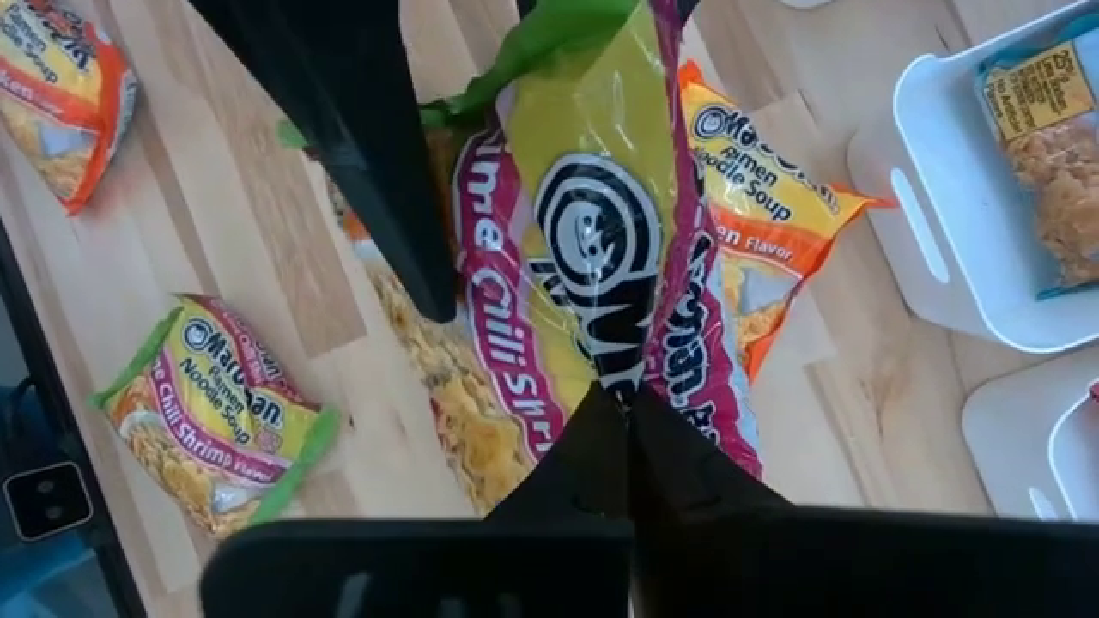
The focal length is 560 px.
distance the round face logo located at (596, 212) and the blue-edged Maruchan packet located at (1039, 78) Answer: about 30.3 cm
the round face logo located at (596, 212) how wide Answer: about 1.8 cm
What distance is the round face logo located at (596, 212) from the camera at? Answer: about 9.0 cm
